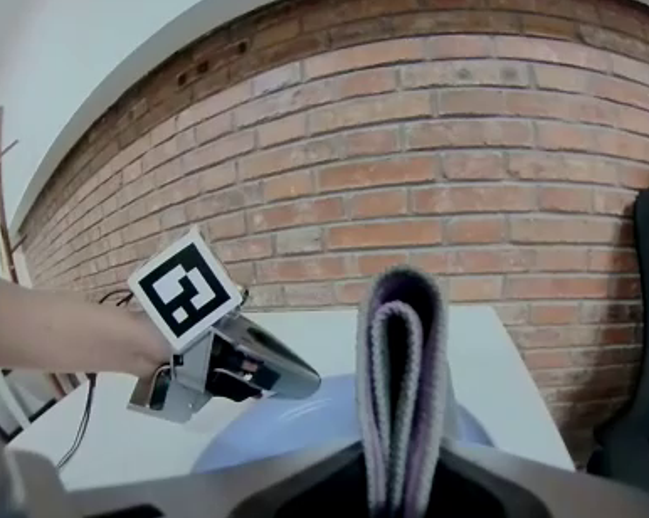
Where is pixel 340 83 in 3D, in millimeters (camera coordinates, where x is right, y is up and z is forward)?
(16, 341, 469)

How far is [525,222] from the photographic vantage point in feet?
1.29

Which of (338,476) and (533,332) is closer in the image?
(338,476)

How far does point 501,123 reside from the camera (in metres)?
0.38

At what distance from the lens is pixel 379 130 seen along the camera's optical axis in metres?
0.47

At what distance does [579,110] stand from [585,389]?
66.2 cm

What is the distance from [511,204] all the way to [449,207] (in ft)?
0.40

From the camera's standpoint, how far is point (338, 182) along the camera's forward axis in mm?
515

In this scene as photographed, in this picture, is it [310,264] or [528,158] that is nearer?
[528,158]

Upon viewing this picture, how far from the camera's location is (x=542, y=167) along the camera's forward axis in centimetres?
36.4

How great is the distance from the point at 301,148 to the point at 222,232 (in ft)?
0.91

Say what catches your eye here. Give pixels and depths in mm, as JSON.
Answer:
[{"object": "cloth", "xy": [397, 372], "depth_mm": 83}]

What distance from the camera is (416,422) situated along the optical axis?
0.222ft

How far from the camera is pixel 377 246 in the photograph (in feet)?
1.69

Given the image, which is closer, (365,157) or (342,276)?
(365,157)

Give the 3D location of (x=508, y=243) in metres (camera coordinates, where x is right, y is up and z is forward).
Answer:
(0.347, 0.045, 0.414)

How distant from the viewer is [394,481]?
0.06 m

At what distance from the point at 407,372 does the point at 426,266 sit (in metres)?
0.45
